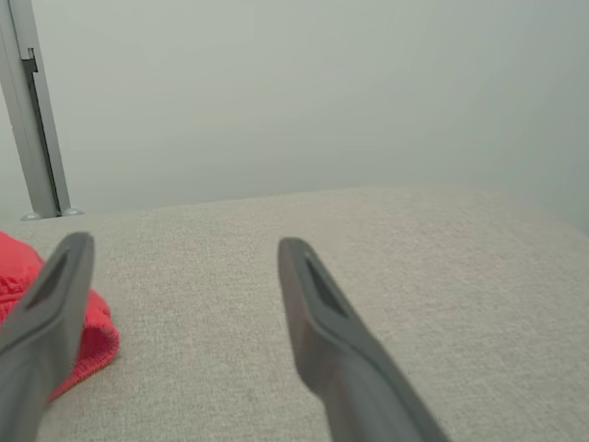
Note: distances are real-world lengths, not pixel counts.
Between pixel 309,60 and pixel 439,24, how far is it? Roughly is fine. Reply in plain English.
A string stretched from pixel 439,24 to pixel 309,60 would measure 19 cm.

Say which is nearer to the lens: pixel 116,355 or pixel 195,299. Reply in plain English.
Of pixel 116,355 and pixel 195,299, the lower depth value goes to pixel 116,355.

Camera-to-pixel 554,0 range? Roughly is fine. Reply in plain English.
The depth at pixel 554,0 is 75 cm.

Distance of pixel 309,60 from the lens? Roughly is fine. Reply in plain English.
Looking through the camera, pixel 309,60 is about 71 cm away.

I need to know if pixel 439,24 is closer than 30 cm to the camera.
no

